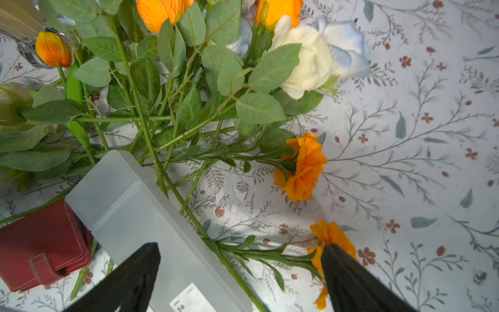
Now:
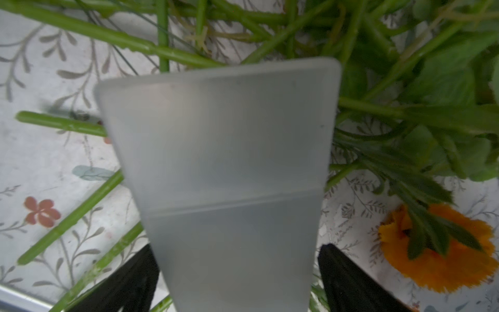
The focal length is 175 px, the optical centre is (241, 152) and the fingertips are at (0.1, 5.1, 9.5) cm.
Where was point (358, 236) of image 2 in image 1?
[265, 197]
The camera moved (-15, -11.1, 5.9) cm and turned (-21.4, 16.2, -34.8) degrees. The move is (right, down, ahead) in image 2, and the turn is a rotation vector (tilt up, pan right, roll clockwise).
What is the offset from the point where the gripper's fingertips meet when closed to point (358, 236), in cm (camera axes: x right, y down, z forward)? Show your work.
Same point in image 1: (265, 197)
Lens distortion: small
Corrected for the turn = (265, 197) rotated by (21.4, -16.2, 34.8) degrees = (207, 125)
Parallax in x = 207 - 358 = -151 px
Pixels from centre = 207 - 241 = -34 px
Depth = (focal length * move right - pixels from centre * move ahead) / parallax = (175 * (-15) - (-34) * 5.9) / (-151) = (-2625 - (-200.6)) / (-151) = -2424.4 / (-151) = 16.1 cm
Right of the camera ~ 10.8 cm
Down from the camera ~ 7.2 cm
Offset = (right, down, depth) - fingertips = (10.8, 7.2, 16.1) - (0.1, 5.1, 9.5) = (10.7, 2.1, 6.6) cm
Would the fingertips close on that exact spot? no
